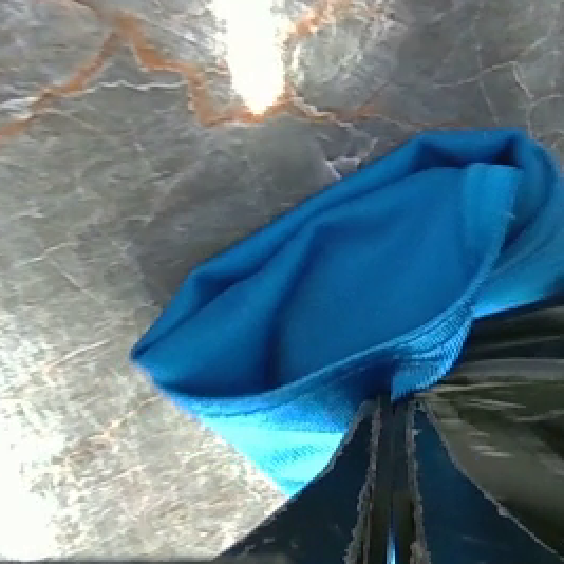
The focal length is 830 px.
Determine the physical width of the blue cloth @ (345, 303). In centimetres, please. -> It measures about 4 cm.
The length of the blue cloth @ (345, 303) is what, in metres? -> 0.08 m, roughly.
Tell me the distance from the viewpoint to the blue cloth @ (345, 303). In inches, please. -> Roughly 5 in.
